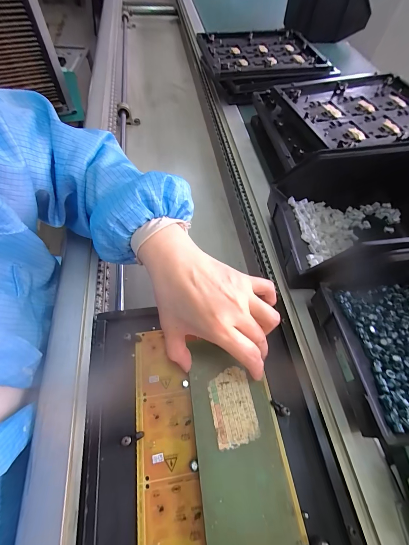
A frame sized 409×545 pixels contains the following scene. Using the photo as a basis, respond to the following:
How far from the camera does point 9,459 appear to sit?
21.3 cm

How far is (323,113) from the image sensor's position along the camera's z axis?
43.7 cm

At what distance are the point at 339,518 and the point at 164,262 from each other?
277 mm

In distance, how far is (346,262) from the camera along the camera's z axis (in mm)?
261

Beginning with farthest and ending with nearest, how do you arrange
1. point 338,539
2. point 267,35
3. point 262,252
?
point 267,35, point 262,252, point 338,539

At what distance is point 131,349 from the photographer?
11.26 inches

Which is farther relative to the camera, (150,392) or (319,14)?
(319,14)

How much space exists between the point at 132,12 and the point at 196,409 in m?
1.464

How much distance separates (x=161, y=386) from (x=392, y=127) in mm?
537

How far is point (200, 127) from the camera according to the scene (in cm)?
71.4

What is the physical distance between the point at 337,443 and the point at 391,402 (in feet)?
0.237

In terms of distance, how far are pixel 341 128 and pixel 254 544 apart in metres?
0.550

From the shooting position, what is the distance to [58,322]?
29.1cm

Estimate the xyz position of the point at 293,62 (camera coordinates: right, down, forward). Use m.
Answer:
(0.213, -0.499, 0.588)

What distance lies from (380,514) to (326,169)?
371 millimetres

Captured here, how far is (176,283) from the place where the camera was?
0.714ft

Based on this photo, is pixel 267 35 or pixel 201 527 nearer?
pixel 201 527

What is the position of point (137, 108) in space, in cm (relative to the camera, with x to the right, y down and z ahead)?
(-19.9, -48.9, 73.6)

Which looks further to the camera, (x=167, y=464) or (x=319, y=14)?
(x=319, y=14)

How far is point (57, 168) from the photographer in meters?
0.252

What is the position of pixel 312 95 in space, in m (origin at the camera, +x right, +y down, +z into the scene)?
(0.206, -0.338, 0.472)

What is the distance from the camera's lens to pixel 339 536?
8.45 inches

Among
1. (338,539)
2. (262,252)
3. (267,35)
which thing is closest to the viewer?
(338,539)
